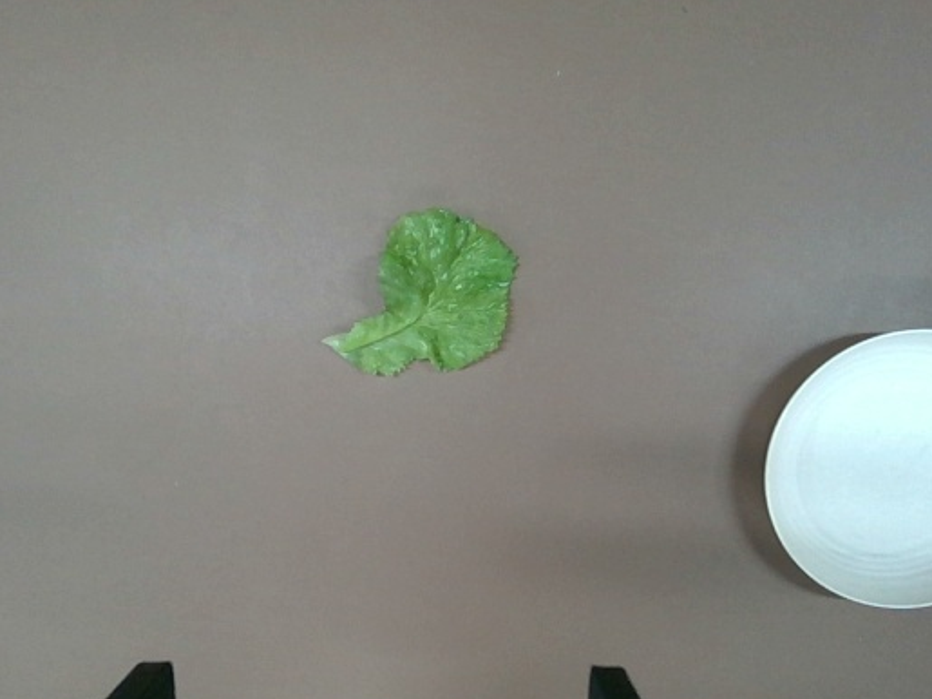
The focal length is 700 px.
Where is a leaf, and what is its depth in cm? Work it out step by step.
Location: (446, 268)
Edge pixels: (393, 374), (481, 226)
Span in the image = √((481 - 393)² + (374 - 226)²) = 172 px
True span ≈ 14.2 cm
Distance from the camera = focal length · true span / span in the image = 700 · 14.2 / 172 = 57.8 cm
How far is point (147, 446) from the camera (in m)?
0.627
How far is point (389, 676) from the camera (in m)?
0.640
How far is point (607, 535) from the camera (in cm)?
60.7
